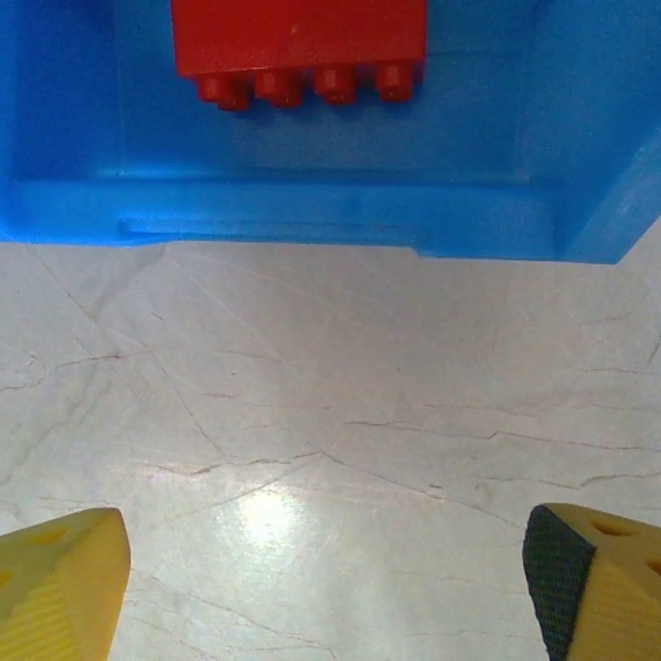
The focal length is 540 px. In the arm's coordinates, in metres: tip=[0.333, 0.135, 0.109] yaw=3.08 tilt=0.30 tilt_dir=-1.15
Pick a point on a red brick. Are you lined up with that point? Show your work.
Red brick: pixel (299, 39)
Spot straight below the gripper: (365, 380)
Error right in the picture: about -0.014 m
Error up in the picture: about 0.097 m
Picture right, in the arm's axes = (cos(yaw), sin(yaw)) = (cos(3.08), sin(3.08)) = (-0.998, 0.062)
Picture up, in the arm's axes = (-sin(yaw), cos(yaw)) = (-0.062, -0.998)
Move = error right * picture right + error up * picture up = -0.014 * (-0.998, 0.062) + 0.097 * (-0.062, -0.998) = (0.008, -0.098) m
Goal = tip + move = (0.333, 0.135) + (0.008, -0.098) = (0.341, 0.037) m
Length of the move = sqrt(0.008^2 + (-0.098)^2) = 0.098 m
Lined up (within 0.02 m)? 0.098 >= 0.02, so no
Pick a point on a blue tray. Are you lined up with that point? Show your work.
Blue tray: pixel (299, 222)
Spot straight below the gripper: (365, 380)
Error right in the picture: about -0.011 m
Error up in the picture: about 0.053 m
Picture right, in the arm's axes = (cos(yaw), sin(yaw)) = (cos(3.08), sin(3.08)) = (-0.998, 0.062)
Picture up, in the arm's axes = (-sin(yaw), cos(yaw)) = (-0.062, -0.998)
Move = error right * picture right + error up * picture up = -0.011 * (-0.998, 0.062) + 0.053 * (-0.062, -0.998) = (0.008, -0.054) m
Goal = tip + move = (0.333, 0.135) + (0.008, -0.054) = (0.341, 0.081) m
Length of the move = sqrt(0.008^2 + (-0.054)^2) = 0.055 m
Lined up (within 0.02 m)? 0.055 >= 0.02, so no
